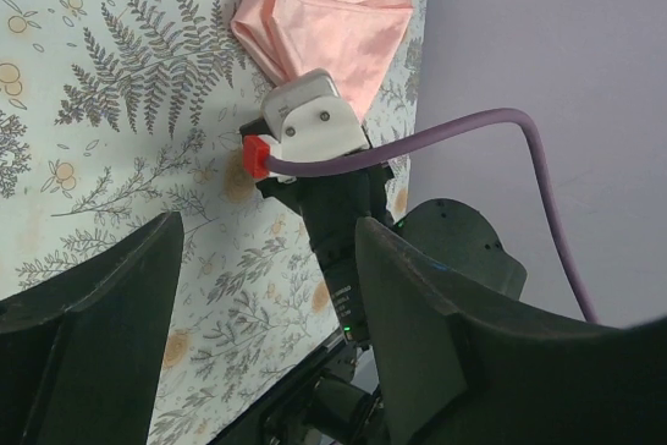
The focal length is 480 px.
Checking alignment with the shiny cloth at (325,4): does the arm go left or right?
right

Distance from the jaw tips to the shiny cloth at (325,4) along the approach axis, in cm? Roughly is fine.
31 centimetres

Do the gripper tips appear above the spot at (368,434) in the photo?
yes

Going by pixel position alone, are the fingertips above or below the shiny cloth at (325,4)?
below

